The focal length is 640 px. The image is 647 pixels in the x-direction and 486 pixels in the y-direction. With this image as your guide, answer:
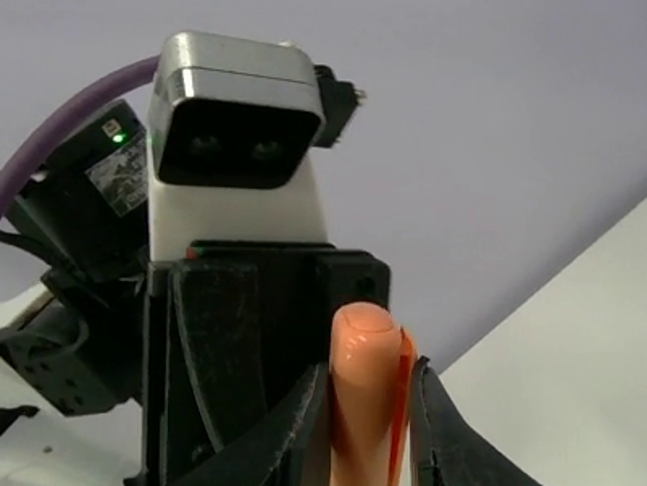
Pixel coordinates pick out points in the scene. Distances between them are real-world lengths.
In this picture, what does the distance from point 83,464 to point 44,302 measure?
0.686ft

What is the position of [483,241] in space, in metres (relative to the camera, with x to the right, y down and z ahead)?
(0.180, -0.002, 0.707)

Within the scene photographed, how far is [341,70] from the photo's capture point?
2.124 ft

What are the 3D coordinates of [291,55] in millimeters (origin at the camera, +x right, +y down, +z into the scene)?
(-8, -51, 182)

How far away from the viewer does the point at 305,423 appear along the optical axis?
0.11 meters

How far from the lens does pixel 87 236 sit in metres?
0.25

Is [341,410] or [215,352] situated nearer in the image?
[341,410]

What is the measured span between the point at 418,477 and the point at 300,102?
0.394ft

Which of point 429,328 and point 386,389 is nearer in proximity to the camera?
point 386,389

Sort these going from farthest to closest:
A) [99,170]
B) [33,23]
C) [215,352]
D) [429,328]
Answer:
[429,328] > [33,23] > [99,170] > [215,352]

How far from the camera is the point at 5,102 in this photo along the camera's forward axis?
63.5 centimetres

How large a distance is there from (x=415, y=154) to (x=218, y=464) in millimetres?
608

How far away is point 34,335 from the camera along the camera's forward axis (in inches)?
11.83

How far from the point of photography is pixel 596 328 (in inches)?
21.20

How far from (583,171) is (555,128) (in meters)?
0.06

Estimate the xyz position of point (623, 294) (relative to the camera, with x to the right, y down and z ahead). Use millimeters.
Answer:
(270, 45, 547)

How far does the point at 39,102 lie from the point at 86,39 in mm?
73

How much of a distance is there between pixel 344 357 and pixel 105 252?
148 mm

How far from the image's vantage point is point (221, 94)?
0.17 meters

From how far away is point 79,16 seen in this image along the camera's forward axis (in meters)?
0.62

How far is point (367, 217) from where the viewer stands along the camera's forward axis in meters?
0.69

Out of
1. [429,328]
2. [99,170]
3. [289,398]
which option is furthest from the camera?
[429,328]

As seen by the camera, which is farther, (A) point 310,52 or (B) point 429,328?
(B) point 429,328
